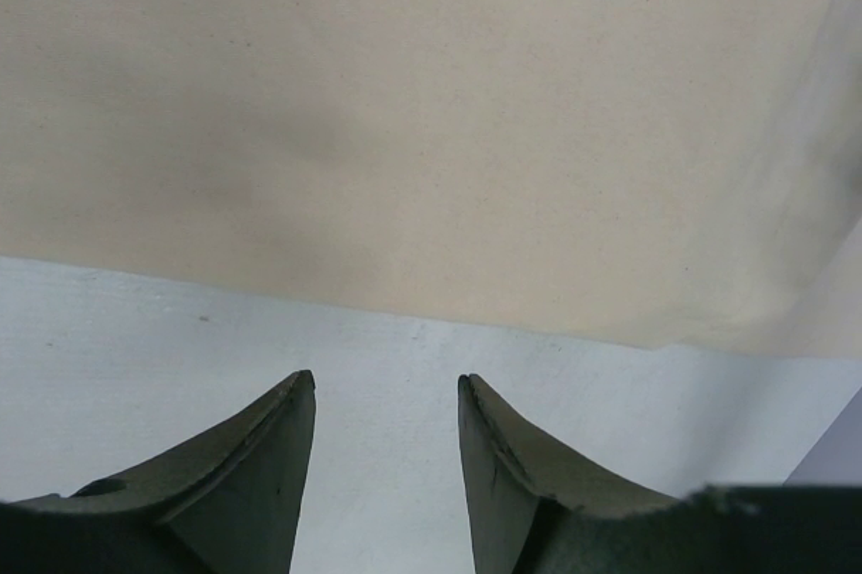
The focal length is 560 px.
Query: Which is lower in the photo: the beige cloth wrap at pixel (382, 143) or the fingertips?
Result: the fingertips
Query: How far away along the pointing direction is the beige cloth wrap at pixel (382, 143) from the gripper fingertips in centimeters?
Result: about 10.5 centimetres
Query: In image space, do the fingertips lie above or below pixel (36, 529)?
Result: above
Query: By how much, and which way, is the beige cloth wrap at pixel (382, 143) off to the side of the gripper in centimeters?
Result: left 0.6 centimetres
